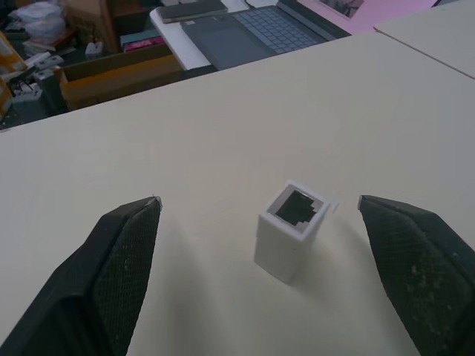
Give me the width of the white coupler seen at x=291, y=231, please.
1.7 cm

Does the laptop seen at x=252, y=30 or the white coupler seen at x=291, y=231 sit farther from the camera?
The laptop

